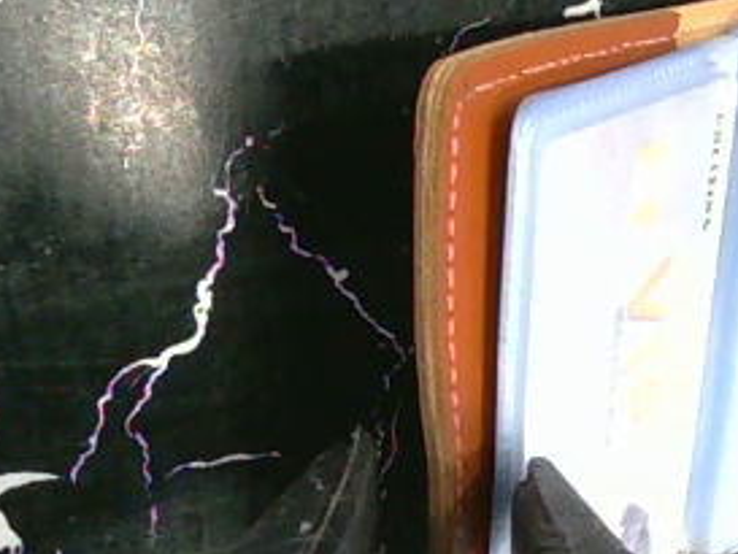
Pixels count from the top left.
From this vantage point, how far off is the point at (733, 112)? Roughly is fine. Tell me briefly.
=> Depth: 17 centimeters.
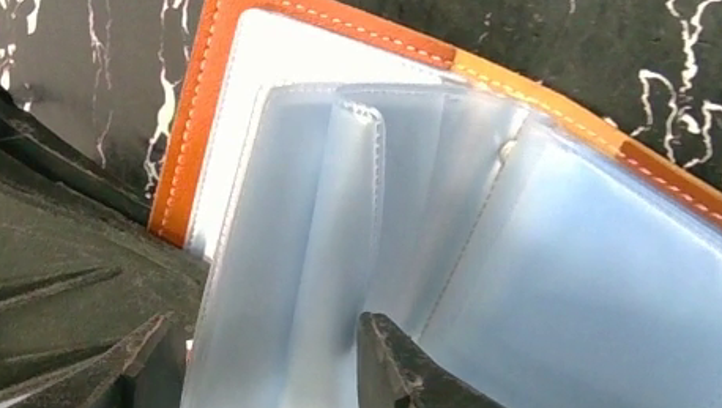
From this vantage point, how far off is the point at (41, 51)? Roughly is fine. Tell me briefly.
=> Depth: 30 centimeters.
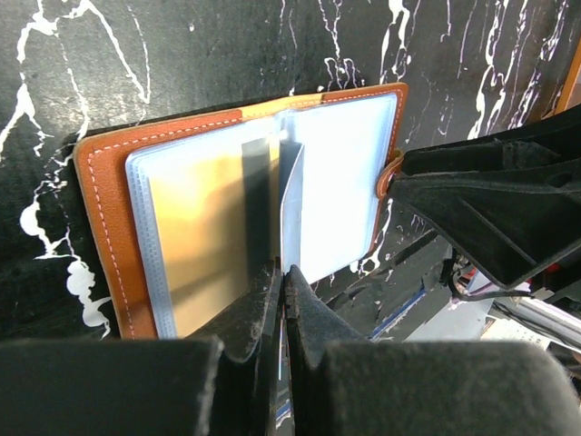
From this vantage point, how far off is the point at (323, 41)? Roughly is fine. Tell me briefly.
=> Depth: 16 centimeters.
